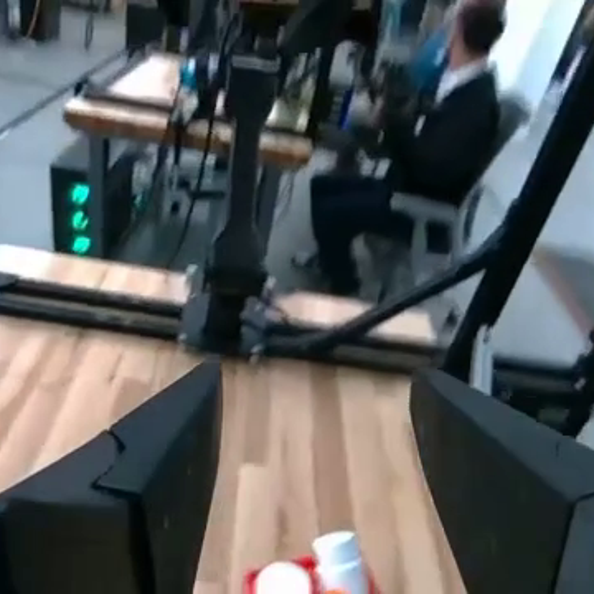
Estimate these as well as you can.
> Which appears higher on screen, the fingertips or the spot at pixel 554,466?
the fingertips
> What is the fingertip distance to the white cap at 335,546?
about 40.5 cm
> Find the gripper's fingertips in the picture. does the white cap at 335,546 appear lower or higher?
lower
